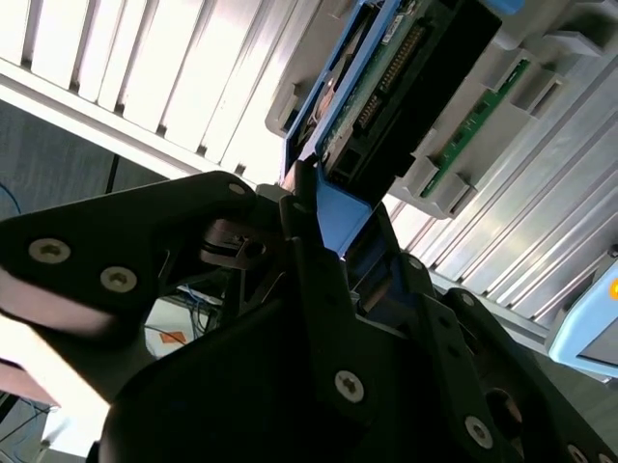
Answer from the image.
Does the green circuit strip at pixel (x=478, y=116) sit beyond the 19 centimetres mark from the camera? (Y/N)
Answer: Y
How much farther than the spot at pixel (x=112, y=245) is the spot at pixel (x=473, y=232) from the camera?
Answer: 33.3 centimetres
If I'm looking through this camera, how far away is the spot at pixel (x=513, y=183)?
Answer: 37.7 centimetres
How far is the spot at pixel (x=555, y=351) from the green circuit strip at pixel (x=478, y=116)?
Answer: 30.8 centimetres
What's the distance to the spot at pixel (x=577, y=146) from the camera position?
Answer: 35.8 centimetres
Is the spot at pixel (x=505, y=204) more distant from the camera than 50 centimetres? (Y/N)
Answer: N
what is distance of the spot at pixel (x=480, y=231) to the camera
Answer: 40.5 centimetres
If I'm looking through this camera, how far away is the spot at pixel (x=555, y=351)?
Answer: 44.5 centimetres
